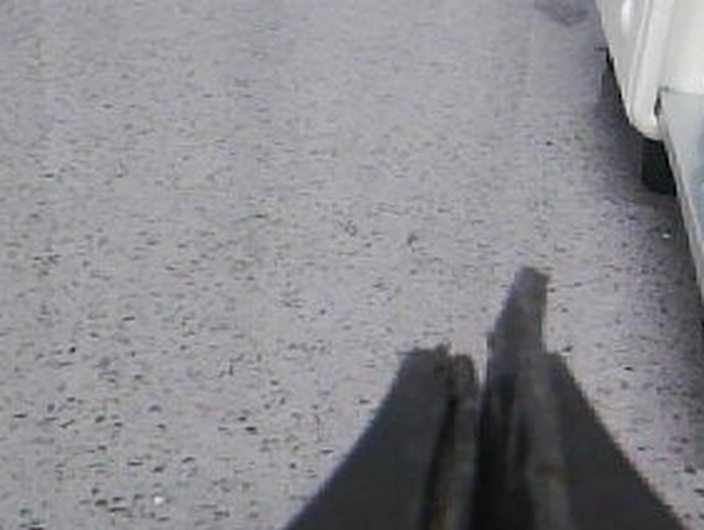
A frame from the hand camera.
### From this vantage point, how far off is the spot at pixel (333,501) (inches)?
3.6 in

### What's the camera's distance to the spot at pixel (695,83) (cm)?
39.9 cm

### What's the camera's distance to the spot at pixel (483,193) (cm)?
41.5 cm

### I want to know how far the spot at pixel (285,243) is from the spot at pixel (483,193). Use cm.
8.1 cm

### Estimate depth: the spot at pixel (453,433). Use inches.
4.3 in

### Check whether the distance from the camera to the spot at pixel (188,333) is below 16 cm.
no

